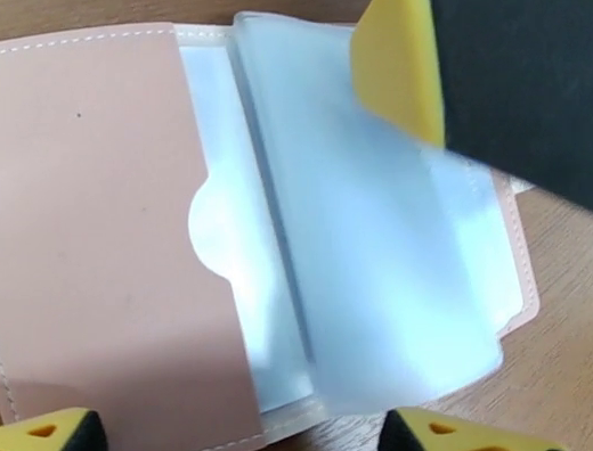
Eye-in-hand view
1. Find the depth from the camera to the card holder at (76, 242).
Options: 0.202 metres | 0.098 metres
0.098 metres
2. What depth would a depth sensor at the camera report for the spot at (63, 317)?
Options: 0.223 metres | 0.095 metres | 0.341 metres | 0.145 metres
0.095 metres
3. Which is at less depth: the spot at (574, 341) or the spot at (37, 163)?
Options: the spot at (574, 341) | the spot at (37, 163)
the spot at (37, 163)
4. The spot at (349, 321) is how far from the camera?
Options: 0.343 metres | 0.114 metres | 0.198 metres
0.114 metres
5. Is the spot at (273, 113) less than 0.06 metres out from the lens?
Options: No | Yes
No
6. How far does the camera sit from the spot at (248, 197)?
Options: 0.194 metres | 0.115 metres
0.115 metres
